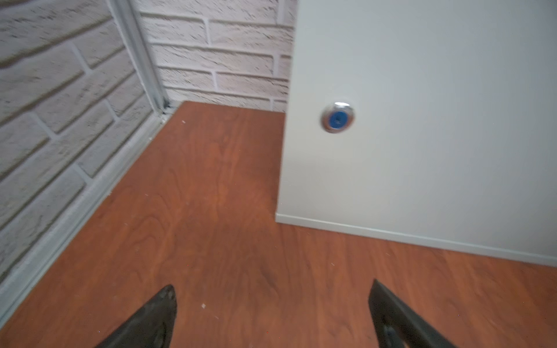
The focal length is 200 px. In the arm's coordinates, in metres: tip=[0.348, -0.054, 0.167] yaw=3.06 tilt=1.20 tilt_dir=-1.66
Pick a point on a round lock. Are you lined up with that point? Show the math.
Round lock: at (337, 117)
Where the gripper would land if lowered vertically: (265, 338)
Gap right in the picture ≈ 0.054 m
Gap up in the picture ≈ 0.118 m
Picture right, in the arm's axes = (cos(yaw), sin(yaw)) = (cos(3.06), sin(3.06)) = (-0.997, 0.082)
Picture up, in the arm's axes = (-sin(yaw), cos(yaw)) = (-0.082, -0.997)
Move = gap right × picture right + gap up × picture up = 0.054 × (-0.997, 0.082) + 0.118 × (-0.082, -0.997) = (-0.064, -0.113) m
Target = tip + move = (0.348, -0.054) + (-0.064, -0.113) = (0.284, -0.167) m
Distance to move = √((-0.064)² + (-0.113)²) = 0.130 m
Lined up (within 0.02 m)? 0.130 ≥ 0.02, so no
